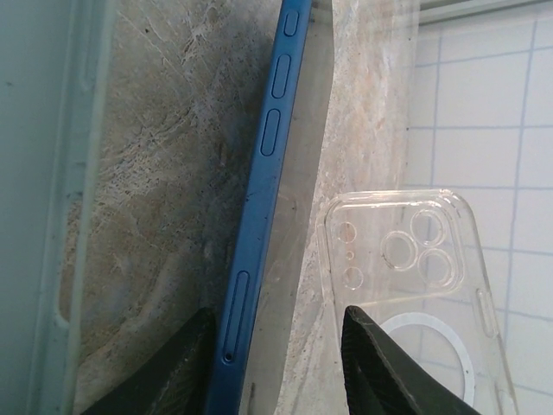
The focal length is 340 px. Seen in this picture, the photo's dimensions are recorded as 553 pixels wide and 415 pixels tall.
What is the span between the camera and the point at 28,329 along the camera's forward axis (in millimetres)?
60

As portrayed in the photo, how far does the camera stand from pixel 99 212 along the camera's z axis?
0.233ft

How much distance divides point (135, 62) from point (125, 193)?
0.029 m

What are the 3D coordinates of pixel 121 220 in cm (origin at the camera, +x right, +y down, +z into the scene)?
(-3.5, 0.2, 7.6)

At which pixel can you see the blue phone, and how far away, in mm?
(258, 190), 84 mm

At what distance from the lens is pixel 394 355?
6.6cm

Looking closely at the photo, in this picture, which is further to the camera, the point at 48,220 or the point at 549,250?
the point at 549,250

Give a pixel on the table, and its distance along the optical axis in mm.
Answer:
(164, 173), 86 mm

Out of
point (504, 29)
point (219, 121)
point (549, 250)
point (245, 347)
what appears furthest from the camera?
point (504, 29)

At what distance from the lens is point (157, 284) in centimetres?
8.6

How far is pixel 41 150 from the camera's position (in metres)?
0.061

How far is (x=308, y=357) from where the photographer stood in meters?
0.174

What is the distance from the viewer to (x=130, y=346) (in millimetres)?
80

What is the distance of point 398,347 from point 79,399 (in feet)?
0.219

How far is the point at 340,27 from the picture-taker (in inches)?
7.10

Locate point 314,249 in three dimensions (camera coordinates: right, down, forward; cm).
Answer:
(2.0, 2.0, 17.1)

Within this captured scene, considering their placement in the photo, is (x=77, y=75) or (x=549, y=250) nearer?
(x=77, y=75)

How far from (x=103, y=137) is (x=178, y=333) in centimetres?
4.6
